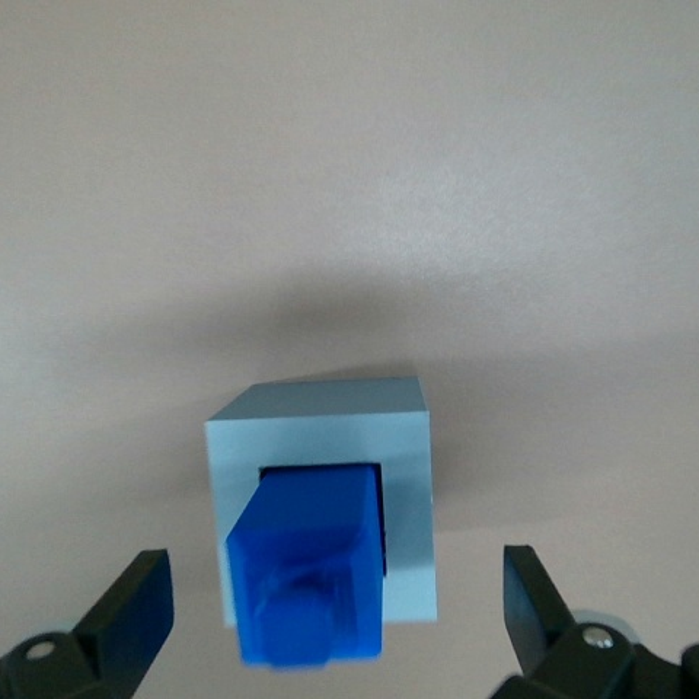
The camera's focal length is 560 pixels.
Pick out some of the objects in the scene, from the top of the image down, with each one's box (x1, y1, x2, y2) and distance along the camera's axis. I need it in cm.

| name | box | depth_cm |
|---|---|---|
| light blue square block | [207, 377, 437, 626] | 22.4 |
| blue block | [227, 465, 384, 668] | 17.2 |

